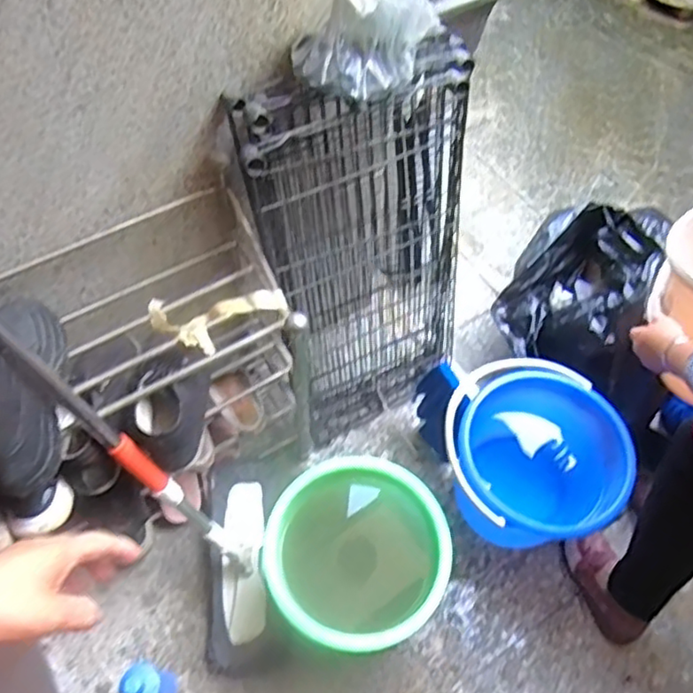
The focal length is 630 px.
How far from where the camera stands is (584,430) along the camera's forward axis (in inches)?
46.79

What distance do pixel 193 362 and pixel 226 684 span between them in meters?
0.65

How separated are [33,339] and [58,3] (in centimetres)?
41.3

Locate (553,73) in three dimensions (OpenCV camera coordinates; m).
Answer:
(0.756, -0.996, 2.295)

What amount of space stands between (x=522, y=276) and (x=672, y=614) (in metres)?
0.82

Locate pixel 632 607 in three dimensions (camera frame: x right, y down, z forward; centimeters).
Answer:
(53.4, 48.8, 117.4)

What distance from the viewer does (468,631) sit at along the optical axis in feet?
3.98

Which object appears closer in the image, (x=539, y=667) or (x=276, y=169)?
(x=276, y=169)

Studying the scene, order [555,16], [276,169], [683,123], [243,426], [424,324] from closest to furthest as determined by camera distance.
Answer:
[276,169] < [243,426] < [424,324] < [683,123] < [555,16]

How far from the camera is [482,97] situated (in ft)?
7.31

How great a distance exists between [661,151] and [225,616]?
1.94 metres

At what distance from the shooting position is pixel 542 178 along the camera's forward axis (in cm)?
202.6

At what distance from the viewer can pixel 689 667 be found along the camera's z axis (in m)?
1.20

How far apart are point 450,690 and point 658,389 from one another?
2.508ft

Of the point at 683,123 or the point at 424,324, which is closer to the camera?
the point at 424,324

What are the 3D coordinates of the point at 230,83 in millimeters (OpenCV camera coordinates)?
(-156, -354, 847)

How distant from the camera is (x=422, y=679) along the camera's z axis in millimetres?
1173

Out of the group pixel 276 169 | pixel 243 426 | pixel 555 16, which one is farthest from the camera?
pixel 555 16

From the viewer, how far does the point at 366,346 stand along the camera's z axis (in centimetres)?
130.4

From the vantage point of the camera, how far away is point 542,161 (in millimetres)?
2064

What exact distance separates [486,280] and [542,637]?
3.162 ft

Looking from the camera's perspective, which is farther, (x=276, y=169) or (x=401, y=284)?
(x=401, y=284)

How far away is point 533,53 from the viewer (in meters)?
2.36
